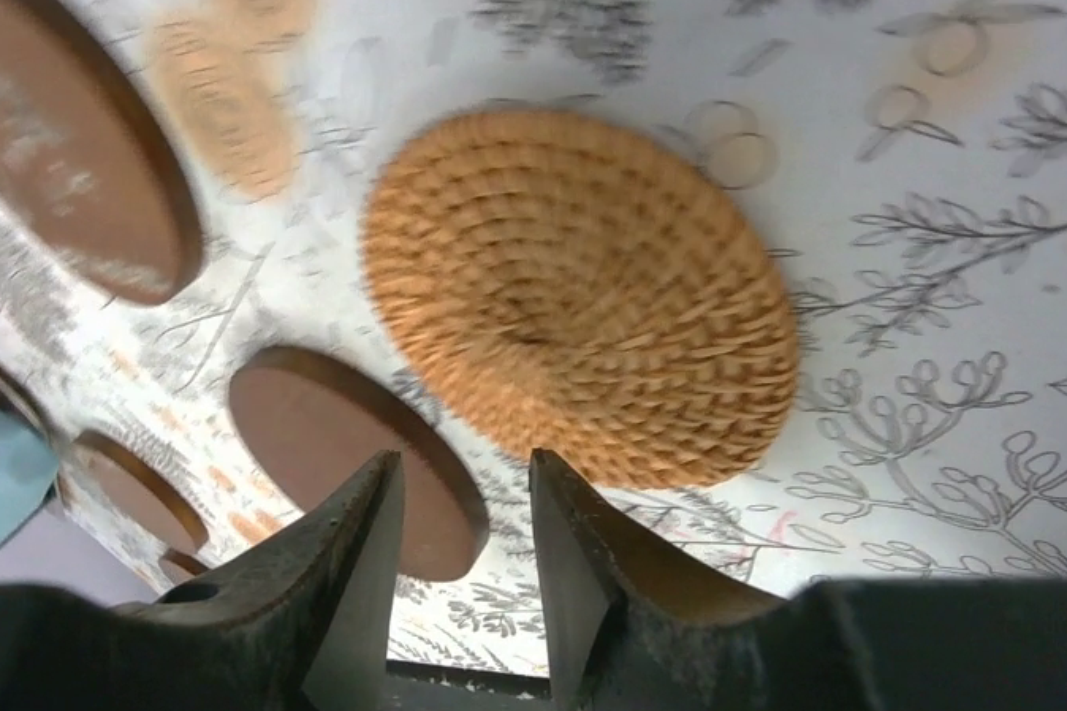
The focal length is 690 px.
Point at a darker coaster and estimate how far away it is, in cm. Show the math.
Pixel: (317, 415)
Edges: (233, 377), (485, 540)
Apparent size = √((485 − 233)² + (540 − 377)²) = 300 px
Actual size ≈ 10.3 cm
Distance = focal length × actual size ÷ apparent size = 690 × 10.3 ÷ 300 = 23.7 cm
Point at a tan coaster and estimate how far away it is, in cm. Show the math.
Pixel: (578, 288)
Edges: (365, 226), (795, 366)
Apparent size = √((795 − 365)² + (366 − 226)²) = 452 px
Actual size ≈ 9.4 cm
Distance = focal length × actual size ÷ apparent size = 690 × 9.4 ÷ 452 = 14.3 cm
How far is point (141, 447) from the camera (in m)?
0.401
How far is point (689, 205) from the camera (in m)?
0.112
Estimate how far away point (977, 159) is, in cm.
9.0
